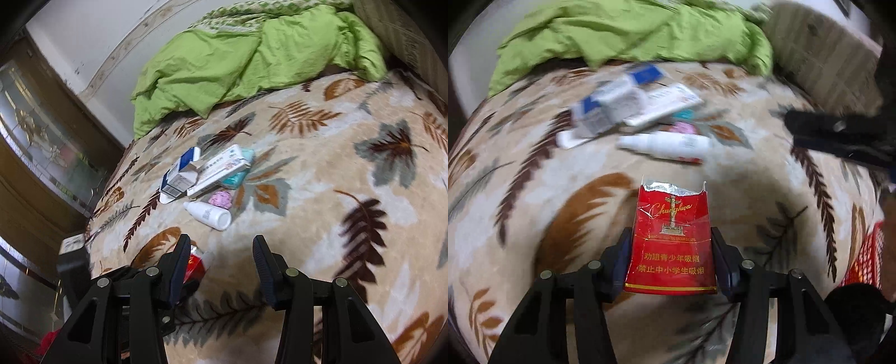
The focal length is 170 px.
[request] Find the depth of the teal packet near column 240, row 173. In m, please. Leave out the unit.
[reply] 0.266
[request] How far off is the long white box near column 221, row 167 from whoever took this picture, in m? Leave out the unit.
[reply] 0.272
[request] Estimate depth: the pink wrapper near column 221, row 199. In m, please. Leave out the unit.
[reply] 0.245
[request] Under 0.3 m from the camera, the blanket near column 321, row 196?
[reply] yes
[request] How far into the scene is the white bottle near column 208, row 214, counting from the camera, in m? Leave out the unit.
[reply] 0.231
